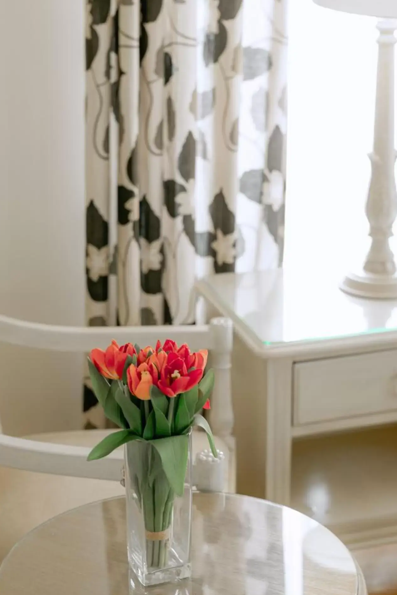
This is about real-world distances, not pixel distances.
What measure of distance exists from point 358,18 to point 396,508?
4.22 ft

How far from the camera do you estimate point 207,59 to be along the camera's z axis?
2305 mm

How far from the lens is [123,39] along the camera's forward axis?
2.17 meters

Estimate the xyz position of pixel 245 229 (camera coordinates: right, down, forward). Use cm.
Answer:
(11, -17, 244)

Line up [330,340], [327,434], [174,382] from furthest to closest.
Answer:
[327,434]
[330,340]
[174,382]

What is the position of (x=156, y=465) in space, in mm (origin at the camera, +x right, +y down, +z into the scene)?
(-54, 215, 1283)

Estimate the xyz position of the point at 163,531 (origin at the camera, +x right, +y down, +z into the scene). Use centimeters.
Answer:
(-5, 31, 134)

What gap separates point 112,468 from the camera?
4.98ft

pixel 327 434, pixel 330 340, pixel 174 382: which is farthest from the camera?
pixel 327 434

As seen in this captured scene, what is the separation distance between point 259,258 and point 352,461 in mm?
547

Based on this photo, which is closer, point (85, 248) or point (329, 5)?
point (329, 5)

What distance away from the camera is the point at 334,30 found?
2.61 meters

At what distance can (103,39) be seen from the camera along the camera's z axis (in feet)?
7.10

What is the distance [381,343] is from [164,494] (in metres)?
0.78

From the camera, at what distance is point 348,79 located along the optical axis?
2.68 metres

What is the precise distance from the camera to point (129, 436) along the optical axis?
50.2 inches

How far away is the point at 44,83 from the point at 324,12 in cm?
77

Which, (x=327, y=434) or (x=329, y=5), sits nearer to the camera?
(x=329, y=5)

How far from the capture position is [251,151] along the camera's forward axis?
2.38 m

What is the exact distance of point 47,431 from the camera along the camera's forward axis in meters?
2.57

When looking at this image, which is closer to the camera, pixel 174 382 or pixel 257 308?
pixel 174 382

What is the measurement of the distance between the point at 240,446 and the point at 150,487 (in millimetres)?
856

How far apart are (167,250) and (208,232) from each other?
0.12 metres
